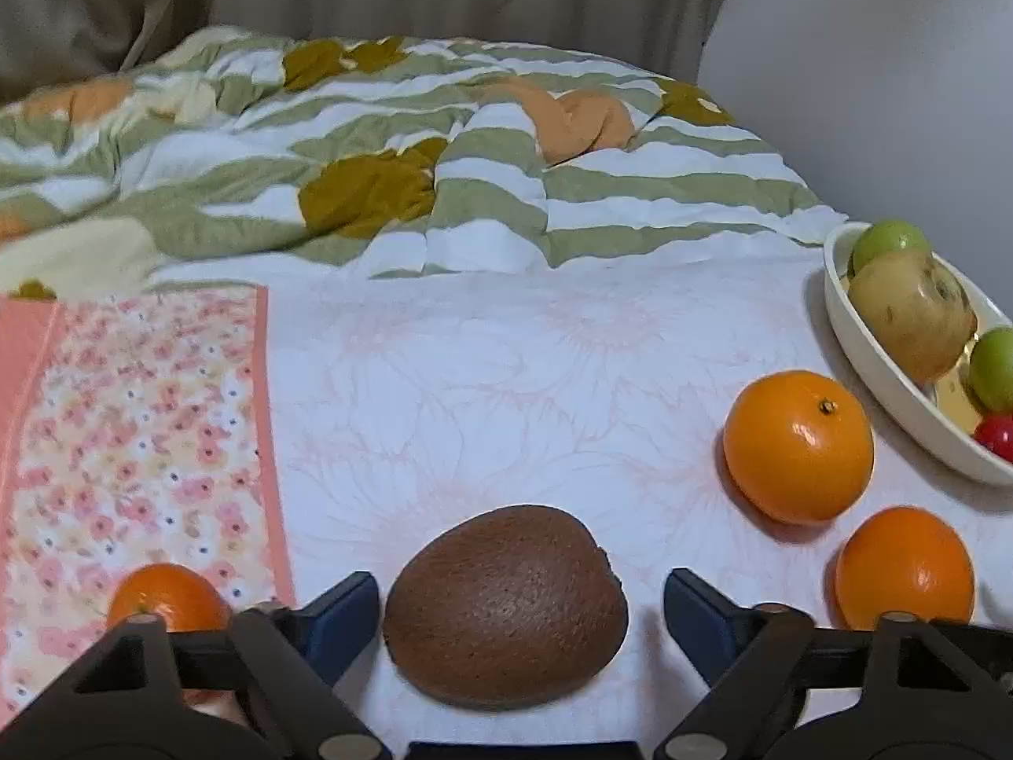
Measure the width of the kiwi at (x=507, y=605) from the image.
a) 61 mm
b) 35 mm
a
